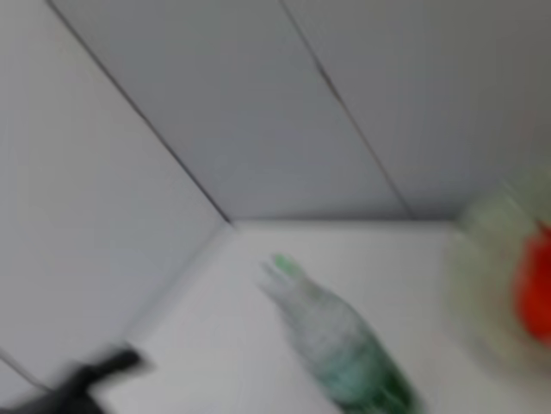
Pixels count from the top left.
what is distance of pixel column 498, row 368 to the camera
0.439 meters
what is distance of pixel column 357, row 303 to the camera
0.613 meters
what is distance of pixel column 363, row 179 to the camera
0.670 meters
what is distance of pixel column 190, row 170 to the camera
0.920 meters
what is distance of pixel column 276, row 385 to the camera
0.588 meters
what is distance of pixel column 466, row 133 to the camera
0.527 meters
